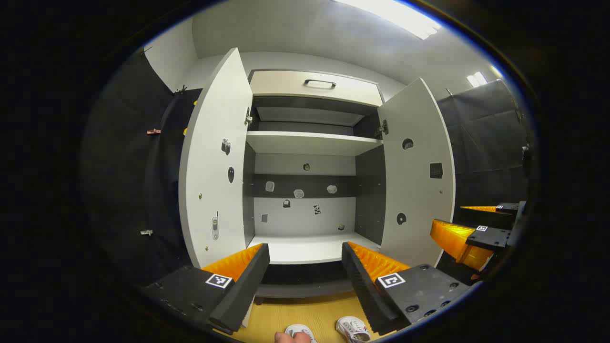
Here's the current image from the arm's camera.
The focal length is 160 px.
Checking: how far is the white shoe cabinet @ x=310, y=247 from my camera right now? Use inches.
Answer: 20.8 in
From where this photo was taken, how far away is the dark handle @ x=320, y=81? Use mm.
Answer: 498 mm
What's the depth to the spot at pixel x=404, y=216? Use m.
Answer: 0.360 m
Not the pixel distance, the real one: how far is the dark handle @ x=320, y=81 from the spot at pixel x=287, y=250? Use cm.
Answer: 74.4 cm
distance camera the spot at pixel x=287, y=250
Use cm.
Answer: 49.4 cm
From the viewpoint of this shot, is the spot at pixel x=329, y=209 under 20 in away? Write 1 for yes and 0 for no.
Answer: 0
